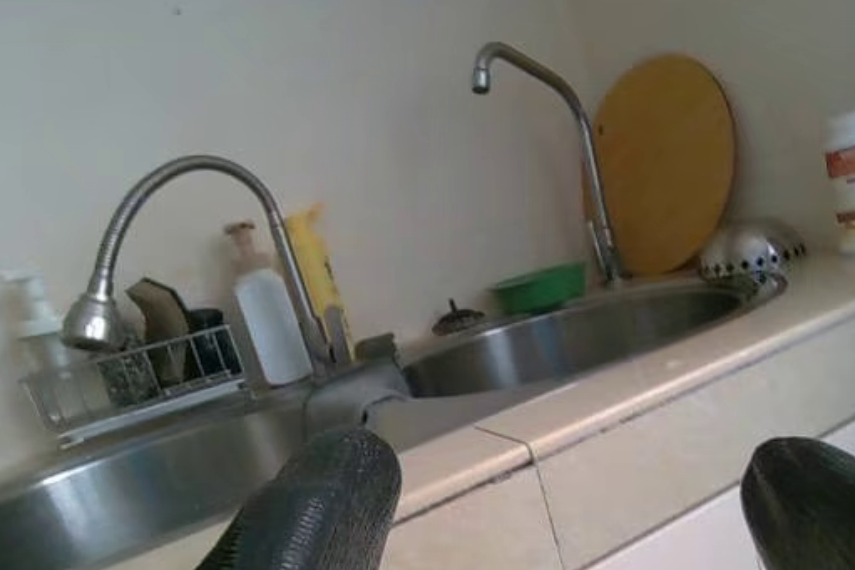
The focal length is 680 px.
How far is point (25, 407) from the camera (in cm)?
74.5
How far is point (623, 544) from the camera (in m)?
0.409
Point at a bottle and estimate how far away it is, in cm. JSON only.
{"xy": [854, 146], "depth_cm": 66.4}
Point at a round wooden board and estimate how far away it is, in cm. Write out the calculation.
Position in the image: (665, 121)
Endpoints: (650, 60), (689, 258)
Size in the image = sqrt((689 - 650)^2 + (258 - 60)^2) = 202 px
True size: about 27.6 cm
Distance from the camera = focal length * true size / size in the image = 680 * 27.6 / 202 = 92.9 cm
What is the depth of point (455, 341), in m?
0.868
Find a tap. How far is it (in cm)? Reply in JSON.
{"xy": [494, 50], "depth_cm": 79.6}
